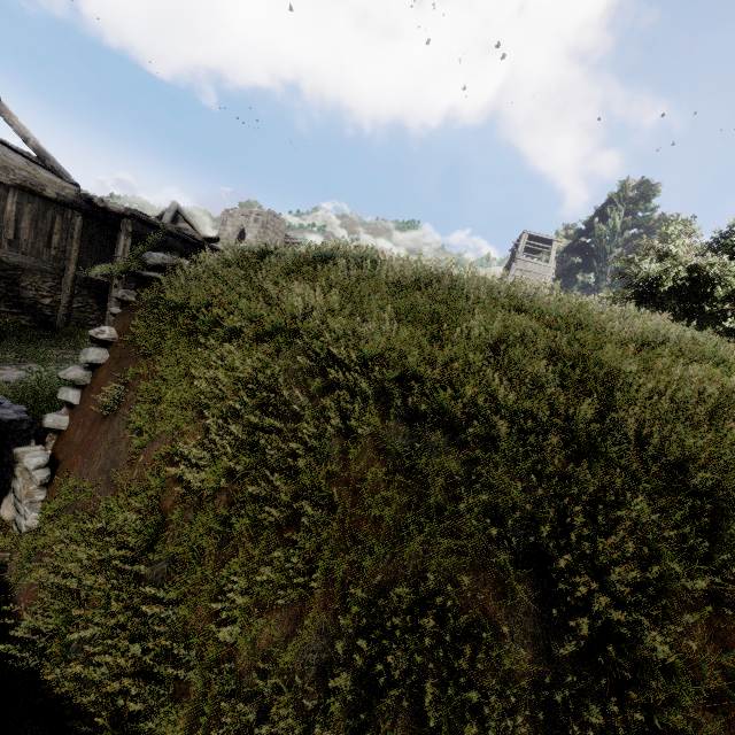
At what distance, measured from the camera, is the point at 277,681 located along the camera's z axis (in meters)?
1.61

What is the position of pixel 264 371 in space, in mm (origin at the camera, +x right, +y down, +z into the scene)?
(-780, 30, 2787)

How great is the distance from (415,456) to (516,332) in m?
1.13

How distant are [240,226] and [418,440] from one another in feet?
111

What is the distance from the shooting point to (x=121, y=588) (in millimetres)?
2008

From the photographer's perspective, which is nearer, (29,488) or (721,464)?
(721,464)

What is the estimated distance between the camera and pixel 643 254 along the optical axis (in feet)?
39.4

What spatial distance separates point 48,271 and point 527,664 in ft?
55.9

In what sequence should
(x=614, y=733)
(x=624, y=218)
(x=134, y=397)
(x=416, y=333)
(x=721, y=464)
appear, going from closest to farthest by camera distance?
1. (x=614, y=733)
2. (x=721, y=464)
3. (x=416, y=333)
4. (x=134, y=397)
5. (x=624, y=218)

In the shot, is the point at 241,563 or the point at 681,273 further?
the point at 681,273

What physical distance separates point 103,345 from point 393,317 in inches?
140

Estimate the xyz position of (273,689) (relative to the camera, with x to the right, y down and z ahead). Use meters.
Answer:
(-0.40, 1.38, 1.57)

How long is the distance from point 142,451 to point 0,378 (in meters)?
6.67

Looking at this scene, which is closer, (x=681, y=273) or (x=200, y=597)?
(x=200, y=597)

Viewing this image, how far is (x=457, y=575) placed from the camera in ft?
5.67

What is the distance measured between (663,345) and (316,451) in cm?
240

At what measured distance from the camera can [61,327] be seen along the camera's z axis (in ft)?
43.6

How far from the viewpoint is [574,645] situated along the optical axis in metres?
1.47

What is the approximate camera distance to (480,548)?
1722 mm

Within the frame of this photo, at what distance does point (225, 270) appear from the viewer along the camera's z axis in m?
3.60

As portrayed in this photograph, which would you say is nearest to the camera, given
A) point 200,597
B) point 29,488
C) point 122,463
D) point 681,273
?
point 200,597

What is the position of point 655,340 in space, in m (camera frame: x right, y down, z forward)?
(1.94, -0.18, 2.48)

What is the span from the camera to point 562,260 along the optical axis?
4006 cm
